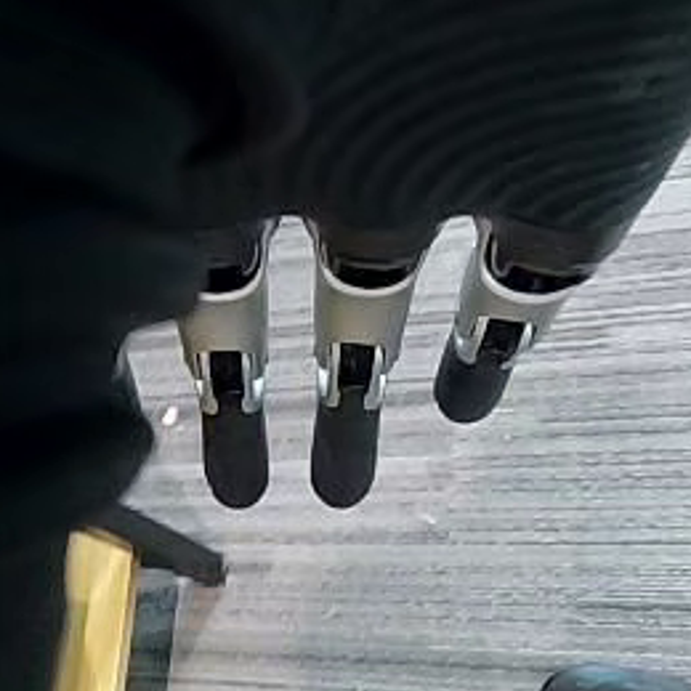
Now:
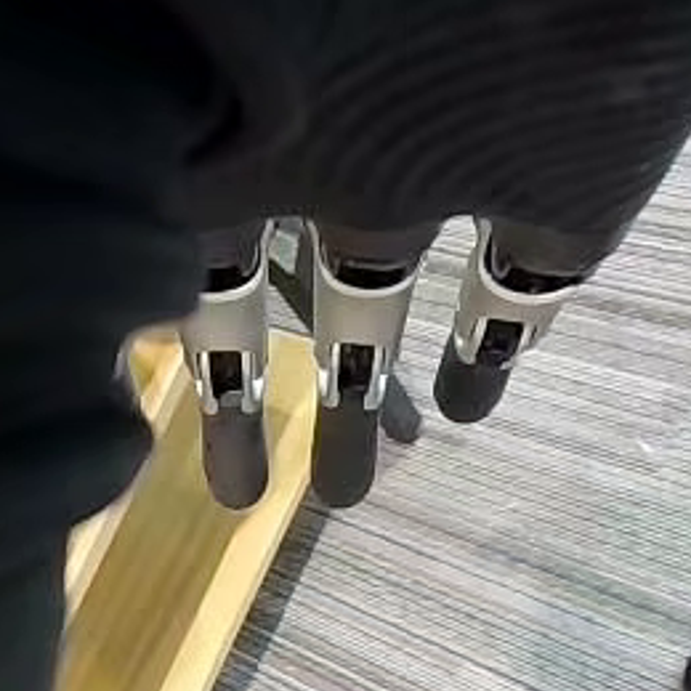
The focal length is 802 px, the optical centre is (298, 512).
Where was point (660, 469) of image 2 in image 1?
[449, 534]
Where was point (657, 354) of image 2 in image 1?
[412, 431]
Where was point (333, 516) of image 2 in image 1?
[170, 678]
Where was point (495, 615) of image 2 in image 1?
out of view
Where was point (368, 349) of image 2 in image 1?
on the gripper
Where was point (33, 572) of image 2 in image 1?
on the gripper
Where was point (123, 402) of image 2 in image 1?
on the gripper
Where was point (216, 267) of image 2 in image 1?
on the gripper
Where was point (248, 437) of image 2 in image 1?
on the gripper
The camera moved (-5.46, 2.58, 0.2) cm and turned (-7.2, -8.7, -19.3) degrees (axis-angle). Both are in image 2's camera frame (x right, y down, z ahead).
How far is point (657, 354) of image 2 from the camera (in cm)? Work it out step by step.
Match in image 1: (412, 431)
Lens distortion: small
Corrected for the turn = (412, 431) rotated by (7.2, 8.7, 19.3) degrees = (580, 390)
Disparity in x = 580 − 657 = -77 px
Pixels from centre = 580 − 298 = 282 px
Depth = (focal length × move right − pixels from centre × move ahead) / disparity = (802 × (-5.46) − 282 × 0.2) / (-77) = (-4378.92 − 56.4) / (-77) = -4435.32 / (-77) = 57.6 cm
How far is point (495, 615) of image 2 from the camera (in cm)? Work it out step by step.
Match in image 1: out of view, so can't triangulate
Estimated depth ≈ 58.3 cm
